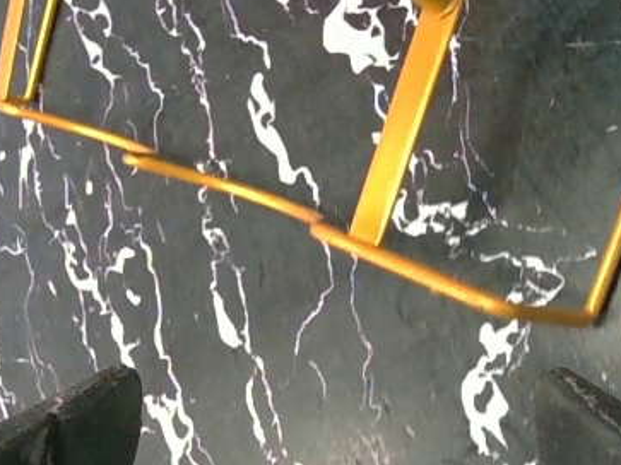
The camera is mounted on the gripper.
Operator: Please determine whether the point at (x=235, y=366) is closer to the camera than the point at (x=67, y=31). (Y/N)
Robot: Y
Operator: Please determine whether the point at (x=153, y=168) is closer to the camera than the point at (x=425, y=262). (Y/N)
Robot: N
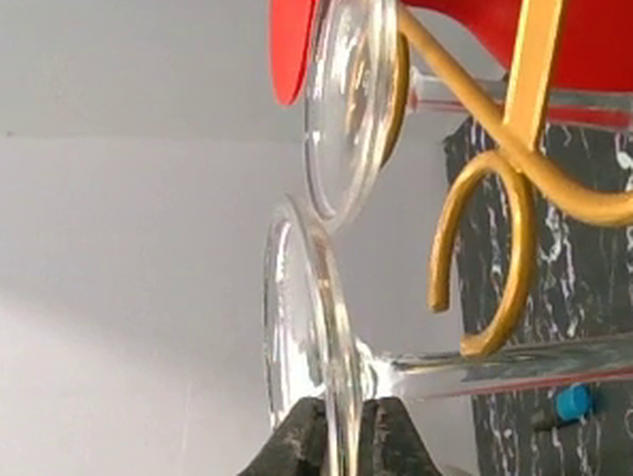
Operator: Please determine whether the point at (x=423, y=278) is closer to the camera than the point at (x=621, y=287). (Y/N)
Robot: N
